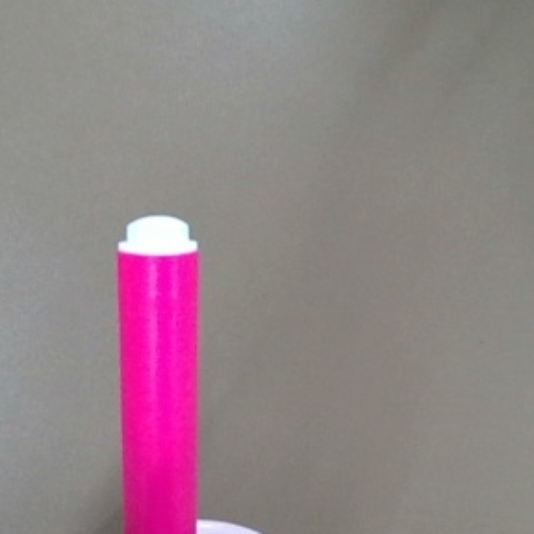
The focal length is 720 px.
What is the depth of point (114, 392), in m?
0.289
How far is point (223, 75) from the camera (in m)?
0.358
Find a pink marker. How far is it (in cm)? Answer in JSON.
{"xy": [158, 253], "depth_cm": 12.3}
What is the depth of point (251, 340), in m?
0.315
